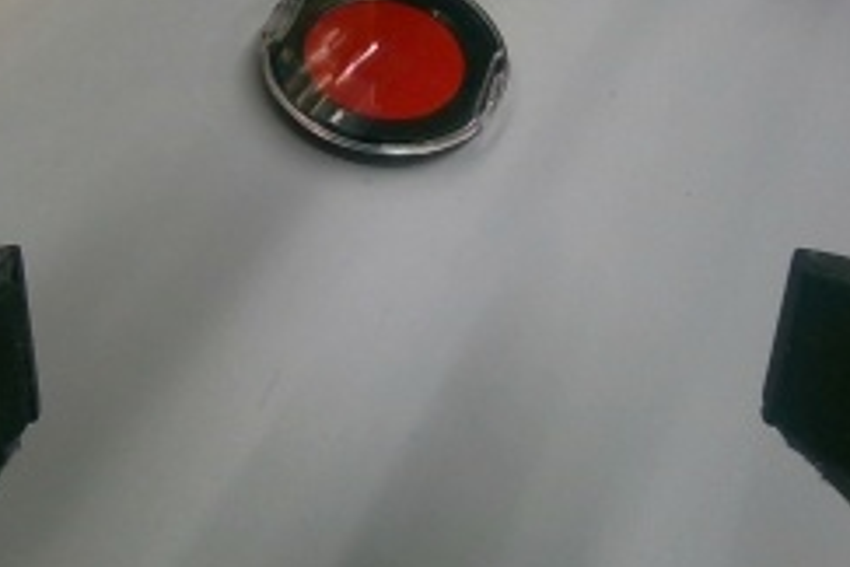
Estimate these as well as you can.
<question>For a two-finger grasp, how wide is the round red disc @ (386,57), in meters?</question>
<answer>Roughly 0.041 m</answer>
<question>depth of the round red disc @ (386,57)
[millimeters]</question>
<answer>Roughly 194 mm</answer>
